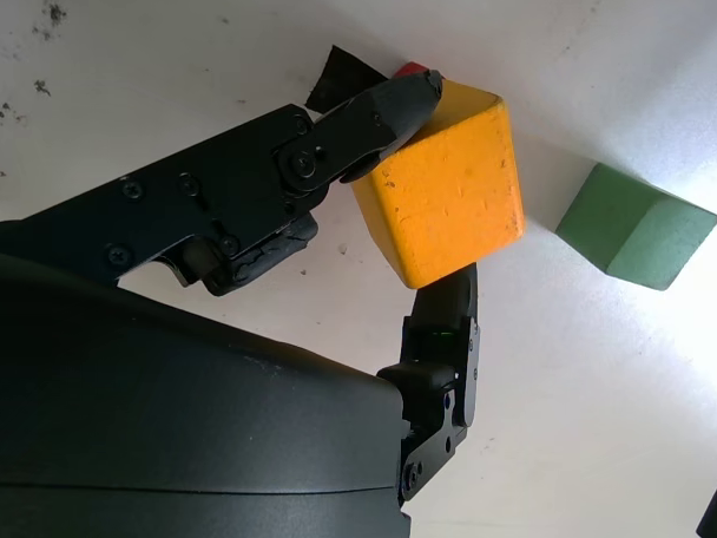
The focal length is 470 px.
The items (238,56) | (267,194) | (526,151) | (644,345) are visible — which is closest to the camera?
(267,194)

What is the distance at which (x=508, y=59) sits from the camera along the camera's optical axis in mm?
216

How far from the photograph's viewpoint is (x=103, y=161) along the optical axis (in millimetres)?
204

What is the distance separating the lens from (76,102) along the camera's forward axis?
0.626 ft

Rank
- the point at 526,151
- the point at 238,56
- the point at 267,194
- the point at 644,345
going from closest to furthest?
the point at 267,194
the point at 238,56
the point at 526,151
the point at 644,345

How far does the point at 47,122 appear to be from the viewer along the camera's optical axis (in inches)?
7.58

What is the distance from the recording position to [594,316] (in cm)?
31.1

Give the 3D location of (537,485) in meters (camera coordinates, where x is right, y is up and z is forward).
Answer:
(0.154, -0.186, 0.393)

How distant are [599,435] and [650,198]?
24.4cm

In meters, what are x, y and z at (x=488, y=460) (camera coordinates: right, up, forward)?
(0.103, -0.152, 0.363)

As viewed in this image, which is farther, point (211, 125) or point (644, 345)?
point (644, 345)

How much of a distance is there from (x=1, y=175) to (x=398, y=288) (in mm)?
195

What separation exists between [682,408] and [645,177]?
0.772 ft

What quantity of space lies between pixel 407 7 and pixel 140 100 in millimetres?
119

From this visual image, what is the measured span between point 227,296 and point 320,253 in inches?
2.17

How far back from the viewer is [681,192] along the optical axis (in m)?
0.274

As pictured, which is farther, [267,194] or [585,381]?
[585,381]

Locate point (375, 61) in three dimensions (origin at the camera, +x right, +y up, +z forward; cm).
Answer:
(0.8, 9.1, 20.5)

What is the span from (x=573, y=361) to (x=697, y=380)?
0.130 m

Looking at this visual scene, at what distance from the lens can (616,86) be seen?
23.4 centimetres

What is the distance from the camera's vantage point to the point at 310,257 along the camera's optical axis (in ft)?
0.807

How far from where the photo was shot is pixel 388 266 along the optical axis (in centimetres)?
25.7

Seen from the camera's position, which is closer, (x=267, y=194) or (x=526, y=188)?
(x=267, y=194)
